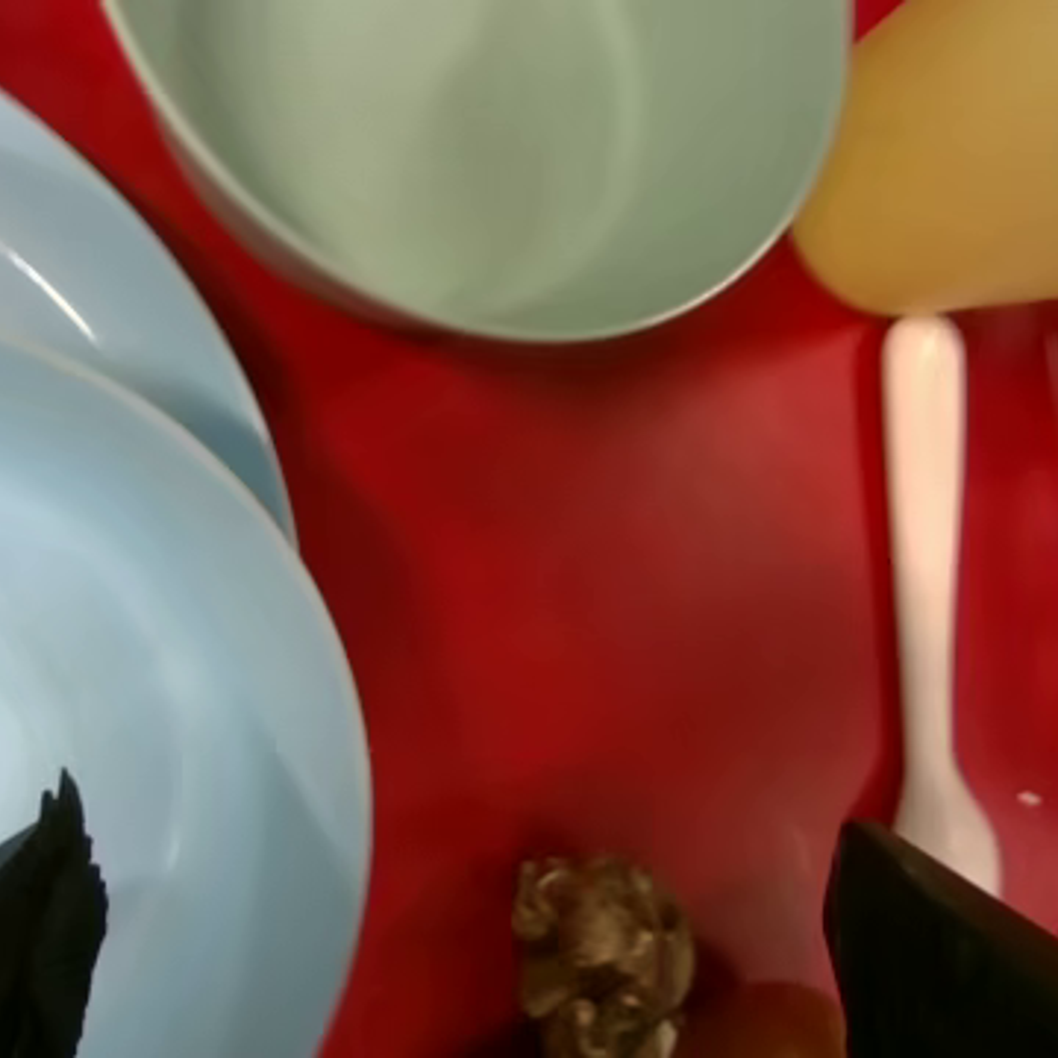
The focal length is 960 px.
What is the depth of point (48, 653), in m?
0.151
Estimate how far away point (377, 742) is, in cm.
17.4
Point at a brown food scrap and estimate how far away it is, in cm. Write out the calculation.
Location: (598, 924)
Edge pixels: (521, 958), (692, 958)
Apparent size = 692 - 521 = 171 px
Real size ≈ 3.1 cm
Depth = focal length · real size / apparent size = 960 · 3.1 / 171 = 17.4 cm
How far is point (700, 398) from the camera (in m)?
0.201
